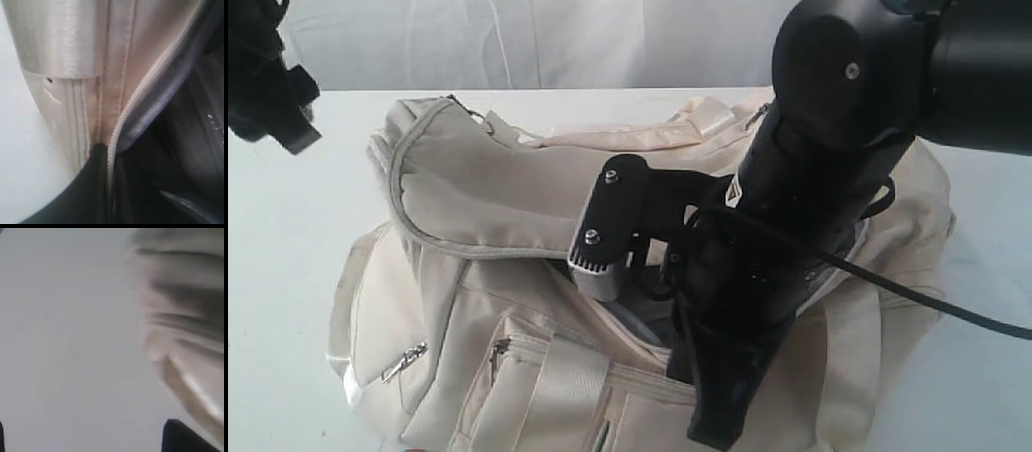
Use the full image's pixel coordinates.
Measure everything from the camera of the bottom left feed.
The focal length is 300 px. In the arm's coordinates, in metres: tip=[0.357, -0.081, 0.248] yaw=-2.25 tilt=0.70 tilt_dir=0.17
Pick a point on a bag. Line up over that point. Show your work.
Bag: pixel (208, 319)
Spot straight below the gripper: (199, 406)
Error right in the image ≈ 0.017 m
Error up in the image ≈ 0.083 m
Image right, in the arm's axes = (cos(yaw), sin(yaw)) = (cos(-2.25), sin(-2.25)) = (-0.628, -0.778)
Image up, in the arm's axes = (-sin(yaw), cos(yaw)) = (0.778, -0.628)
Move = error right * image right + error up * image up = 0.017 * (-0.628, -0.778) + 0.083 * (0.778, -0.628) = (0.054, -0.065) m
New position = tip + move = (0.357, -0.081) + (0.054, -0.065) = (0.411, -0.146) m
Distance to move = sqrt(0.054^2 + (-0.065)^2) = 0.085 m
Lined up to begin with (within 0.02 m)? 0.085 >= 0.02, so no
